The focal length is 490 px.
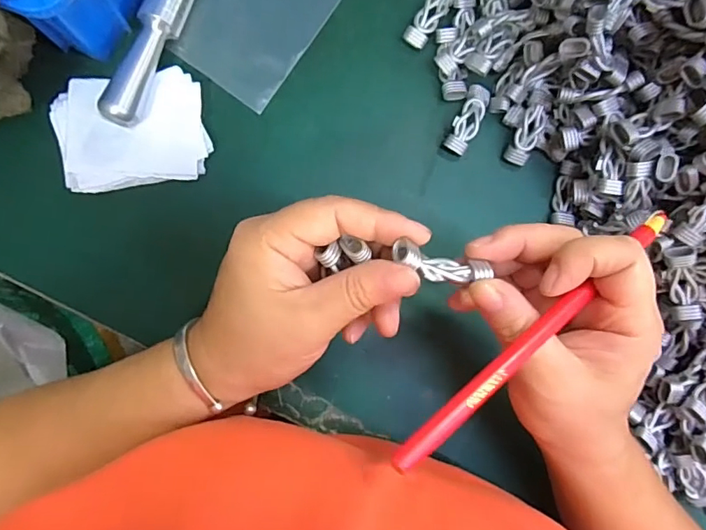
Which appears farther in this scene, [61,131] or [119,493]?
[61,131]

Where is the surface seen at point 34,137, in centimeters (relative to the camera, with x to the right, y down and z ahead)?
(-18.5, -7.4, 28.5)

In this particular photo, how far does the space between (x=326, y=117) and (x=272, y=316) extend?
0.157 meters

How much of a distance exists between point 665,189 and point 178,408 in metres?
0.297

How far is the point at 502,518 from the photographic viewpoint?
0.223m

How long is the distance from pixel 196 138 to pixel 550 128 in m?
0.220

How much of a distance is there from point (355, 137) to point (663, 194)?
7.49 inches

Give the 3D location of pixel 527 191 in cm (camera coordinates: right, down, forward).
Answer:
(11.6, -4.9, 32.7)

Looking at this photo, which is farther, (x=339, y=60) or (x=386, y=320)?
(x=339, y=60)

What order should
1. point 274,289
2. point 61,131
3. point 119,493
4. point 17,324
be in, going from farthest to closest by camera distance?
1. point 17,324
2. point 61,131
3. point 274,289
4. point 119,493

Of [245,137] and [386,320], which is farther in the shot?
[245,137]

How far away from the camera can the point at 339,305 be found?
207 millimetres

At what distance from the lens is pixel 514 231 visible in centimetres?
21.9

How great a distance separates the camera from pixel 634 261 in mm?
197

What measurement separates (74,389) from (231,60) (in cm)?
21.5

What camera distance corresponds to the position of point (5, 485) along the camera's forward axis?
21.1 centimetres

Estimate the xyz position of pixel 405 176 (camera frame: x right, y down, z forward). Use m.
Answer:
(0.034, -0.057, 0.316)

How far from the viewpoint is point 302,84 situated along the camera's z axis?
30.9 centimetres

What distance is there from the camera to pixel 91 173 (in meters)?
0.285

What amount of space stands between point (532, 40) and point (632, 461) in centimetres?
24.1

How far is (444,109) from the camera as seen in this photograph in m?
0.319

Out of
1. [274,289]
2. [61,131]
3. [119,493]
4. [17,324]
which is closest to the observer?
[119,493]

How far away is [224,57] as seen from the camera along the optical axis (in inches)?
12.42
